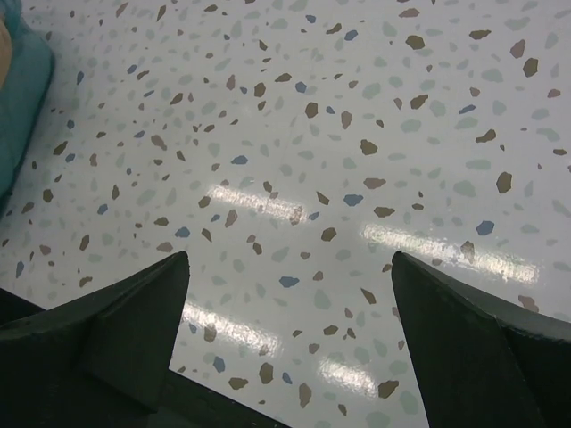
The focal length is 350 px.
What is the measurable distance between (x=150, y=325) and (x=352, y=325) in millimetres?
242

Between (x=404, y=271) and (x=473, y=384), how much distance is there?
0.056 meters

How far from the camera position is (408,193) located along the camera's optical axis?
0.334 m

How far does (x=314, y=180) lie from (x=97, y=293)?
0.926ft

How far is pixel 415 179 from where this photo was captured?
0.335 meters

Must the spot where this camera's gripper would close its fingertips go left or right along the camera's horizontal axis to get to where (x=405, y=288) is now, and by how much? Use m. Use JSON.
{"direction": "right", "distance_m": 0.045}

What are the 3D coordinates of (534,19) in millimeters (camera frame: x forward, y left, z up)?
(339, -237, 196)

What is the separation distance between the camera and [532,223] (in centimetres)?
30.0

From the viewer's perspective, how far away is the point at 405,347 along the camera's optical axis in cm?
30.4

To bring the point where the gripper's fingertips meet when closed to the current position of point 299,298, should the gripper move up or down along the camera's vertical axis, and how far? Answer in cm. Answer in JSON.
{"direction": "down", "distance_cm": 5.8}

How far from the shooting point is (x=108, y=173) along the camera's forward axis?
17.25 inches

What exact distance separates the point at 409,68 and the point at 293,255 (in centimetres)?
22.8

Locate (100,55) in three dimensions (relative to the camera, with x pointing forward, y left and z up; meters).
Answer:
(0.492, 0.273, 0.233)

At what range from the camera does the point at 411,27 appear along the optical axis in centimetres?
37.3

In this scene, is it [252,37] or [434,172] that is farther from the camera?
[252,37]

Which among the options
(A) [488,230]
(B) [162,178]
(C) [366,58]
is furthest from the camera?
(B) [162,178]

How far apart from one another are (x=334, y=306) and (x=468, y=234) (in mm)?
138

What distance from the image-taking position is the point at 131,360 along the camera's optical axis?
97 millimetres

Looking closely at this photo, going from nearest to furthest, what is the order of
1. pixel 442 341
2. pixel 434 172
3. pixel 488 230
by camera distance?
pixel 442 341 → pixel 488 230 → pixel 434 172

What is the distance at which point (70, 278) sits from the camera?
16.43 inches

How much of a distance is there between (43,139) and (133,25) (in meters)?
0.204

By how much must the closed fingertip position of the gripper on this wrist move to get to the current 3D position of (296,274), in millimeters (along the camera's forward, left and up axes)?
(196, -5, -36)

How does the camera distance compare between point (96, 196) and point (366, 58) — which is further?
point (96, 196)

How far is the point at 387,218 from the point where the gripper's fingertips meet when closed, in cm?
20.7

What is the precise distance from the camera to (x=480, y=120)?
33.1 cm

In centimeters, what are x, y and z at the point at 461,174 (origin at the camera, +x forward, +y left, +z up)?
(32.5, -15.7, 4.2)

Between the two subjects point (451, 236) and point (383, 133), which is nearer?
point (451, 236)
